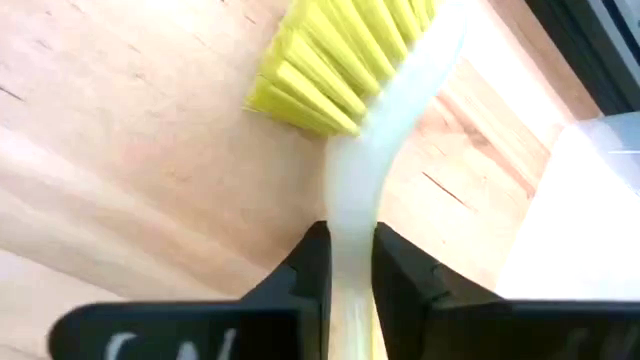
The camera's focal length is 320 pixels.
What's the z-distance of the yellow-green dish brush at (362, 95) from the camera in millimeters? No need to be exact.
94

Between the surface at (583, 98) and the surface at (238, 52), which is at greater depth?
surface at (583, 98)

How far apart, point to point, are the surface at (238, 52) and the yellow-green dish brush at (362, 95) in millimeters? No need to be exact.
38

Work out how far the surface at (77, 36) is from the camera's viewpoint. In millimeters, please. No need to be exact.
79

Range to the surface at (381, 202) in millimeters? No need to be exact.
118

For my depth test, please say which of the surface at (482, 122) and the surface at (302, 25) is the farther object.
surface at (482, 122)

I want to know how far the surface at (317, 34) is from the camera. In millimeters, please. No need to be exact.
80

